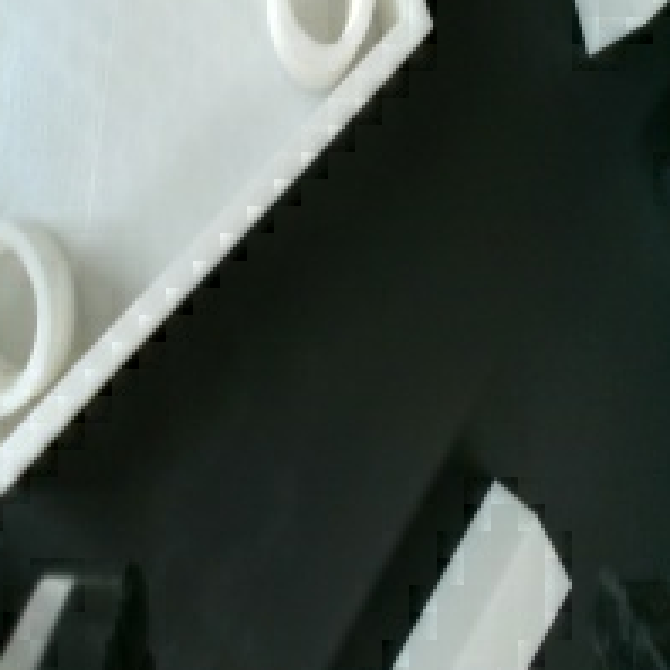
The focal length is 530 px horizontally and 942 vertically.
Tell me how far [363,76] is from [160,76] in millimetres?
70

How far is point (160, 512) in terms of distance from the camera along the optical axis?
18.9cm

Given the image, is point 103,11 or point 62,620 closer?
point 62,620

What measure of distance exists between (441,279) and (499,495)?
0.05m

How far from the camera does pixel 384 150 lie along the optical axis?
0.20m

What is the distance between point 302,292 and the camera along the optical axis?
195 mm

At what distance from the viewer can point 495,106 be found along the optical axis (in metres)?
0.21

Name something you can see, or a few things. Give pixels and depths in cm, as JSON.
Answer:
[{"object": "white leg", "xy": [492, 624], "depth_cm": 18.3}]

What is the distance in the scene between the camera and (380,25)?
17.9 centimetres

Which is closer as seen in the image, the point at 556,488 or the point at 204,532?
the point at 204,532

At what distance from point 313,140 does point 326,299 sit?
0.133 ft

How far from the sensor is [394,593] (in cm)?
20.6

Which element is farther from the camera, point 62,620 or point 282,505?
point 282,505

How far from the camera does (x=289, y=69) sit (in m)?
0.18

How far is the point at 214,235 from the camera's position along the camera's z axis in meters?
0.16

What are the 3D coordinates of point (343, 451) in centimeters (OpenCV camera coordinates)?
(0.3, 2.5, 20.0)

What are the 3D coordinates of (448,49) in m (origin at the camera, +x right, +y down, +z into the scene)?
(0.043, -0.061, 0.202)
